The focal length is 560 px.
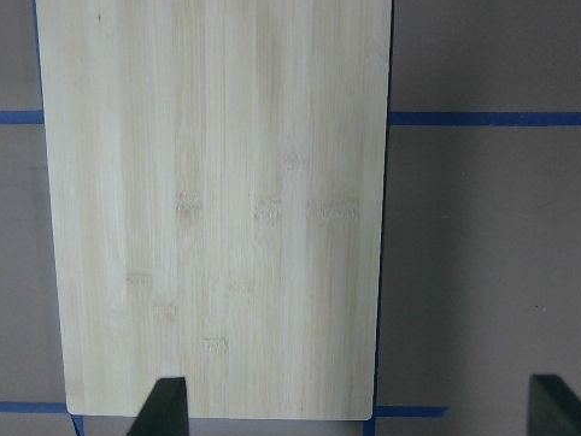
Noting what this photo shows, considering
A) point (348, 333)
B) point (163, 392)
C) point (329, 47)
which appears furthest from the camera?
point (348, 333)

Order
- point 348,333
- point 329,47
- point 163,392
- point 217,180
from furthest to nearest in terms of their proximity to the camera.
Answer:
1. point 348,333
2. point 217,180
3. point 329,47
4. point 163,392

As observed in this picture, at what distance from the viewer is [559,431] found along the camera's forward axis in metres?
0.13

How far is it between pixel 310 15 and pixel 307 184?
118mm

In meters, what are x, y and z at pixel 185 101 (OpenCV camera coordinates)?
(-0.074, -0.082, 0.394)

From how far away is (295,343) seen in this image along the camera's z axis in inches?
17.17

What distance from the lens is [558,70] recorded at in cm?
38.6

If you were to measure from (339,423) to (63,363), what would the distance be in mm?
225

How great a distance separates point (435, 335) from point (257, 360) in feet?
0.46

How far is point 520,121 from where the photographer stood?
396mm

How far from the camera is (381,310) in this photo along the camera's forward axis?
0.44 meters

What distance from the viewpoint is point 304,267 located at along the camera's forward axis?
420mm

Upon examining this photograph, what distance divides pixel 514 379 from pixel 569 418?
14.00 inches

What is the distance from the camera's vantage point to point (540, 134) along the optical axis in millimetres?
398

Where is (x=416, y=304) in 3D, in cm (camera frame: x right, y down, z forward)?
(9.8, 6.7, 43.5)

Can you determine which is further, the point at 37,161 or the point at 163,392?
the point at 37,161

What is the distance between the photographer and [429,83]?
394 millimetres

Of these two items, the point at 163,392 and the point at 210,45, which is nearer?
the point at 163,392

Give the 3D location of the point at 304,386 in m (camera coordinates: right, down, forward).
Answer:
(0.011, 0.132, 0.445)

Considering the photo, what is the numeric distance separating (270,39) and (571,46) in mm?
212

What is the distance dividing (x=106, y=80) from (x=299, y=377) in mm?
265

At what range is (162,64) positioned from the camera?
1.274 feet
